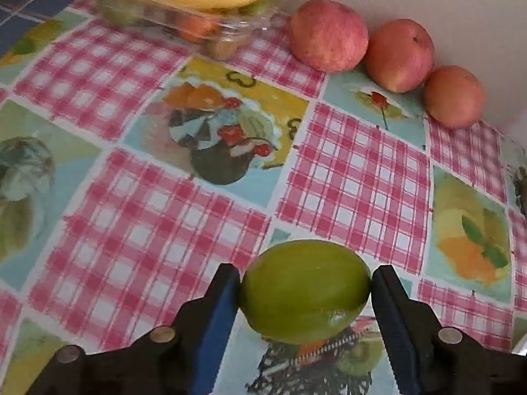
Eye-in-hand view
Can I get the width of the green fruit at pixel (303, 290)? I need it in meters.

~0.04m

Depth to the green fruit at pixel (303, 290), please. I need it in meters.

~0.10m

